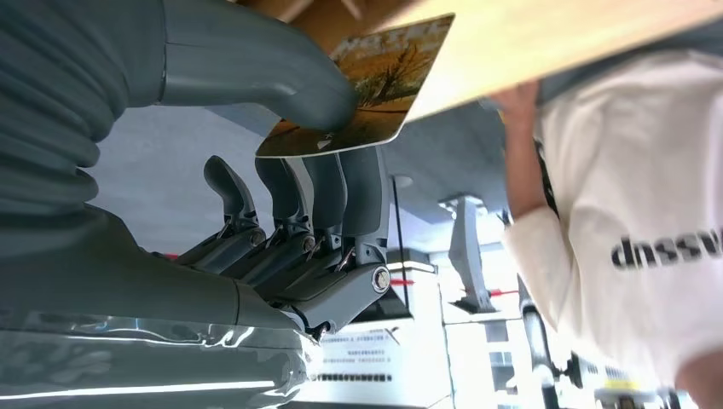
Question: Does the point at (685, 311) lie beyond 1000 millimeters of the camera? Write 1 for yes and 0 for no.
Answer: 0

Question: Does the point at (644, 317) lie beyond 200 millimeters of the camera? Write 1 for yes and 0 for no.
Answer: 1

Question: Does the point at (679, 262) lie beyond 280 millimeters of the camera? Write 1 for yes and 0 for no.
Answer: 1

